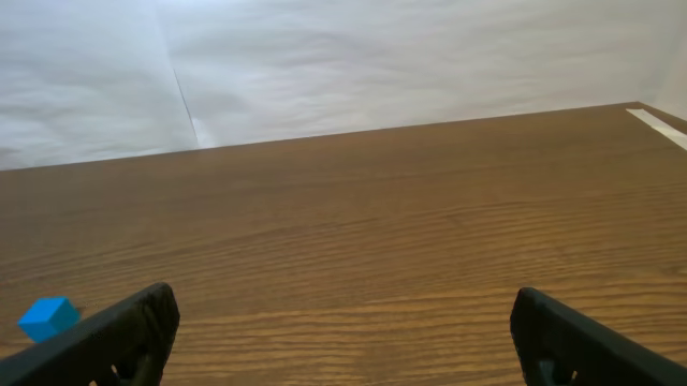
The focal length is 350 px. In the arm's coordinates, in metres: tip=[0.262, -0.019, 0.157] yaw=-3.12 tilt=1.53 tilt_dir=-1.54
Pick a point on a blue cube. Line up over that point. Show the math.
Blue cube: pixel (47, 317)
Going straight down, the gripper lands: below the image
Offset right in the image ≈ -0.269 m
Offset up in the image ≈ 0.128 m
Image right, in the arm's axes = (cos(yaw), sin(yaw)) = (cos(-3.12), sin(-3.12)) = (-1.000, -0.022)
Image up, in the arm's axes = (-sin(yaw), cos(yaw)) = (0.022, -1.000)
Move = offset right * image right + offset up * image up = -0.269 * (-1.000, -0.022) + 0.128 * (0.022, -1.000) = (0.272, -0.122) m
Goal = tip + move = (0.262, -0.019) + (0.272, -0.122) = (0.534, -0.141) m
Distance to move = sqrt(0.272^2 + (-0.122)^2) = 0.298 m
Lined up before the move (within 0.02 m)? 0.298 >= 0.02, so no
